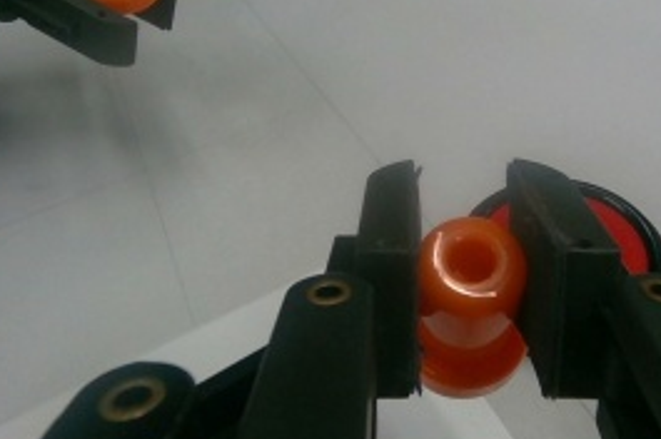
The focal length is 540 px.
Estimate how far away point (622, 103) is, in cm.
25.3
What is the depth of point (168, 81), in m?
0.304
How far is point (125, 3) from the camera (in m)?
0.204
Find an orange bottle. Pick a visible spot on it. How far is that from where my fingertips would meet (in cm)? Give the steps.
Where the fingertips would meet: at (458, 218), depth ≈ 11.2 cm
Orange bottle: at (472, 265), depth ≈ 9.1 cm
Forward = object depth - fingertip depth = 9.1 - 11.2 = -2.1 cm
Right of the fingertips ≈ 0.1 cm
Down from the fingertips ≈ 0.6 cm
Straight-line distance = √(forward² + right² + down²) = √((-2.1)² + 0.1² + 0.6²) = 2.2 cm
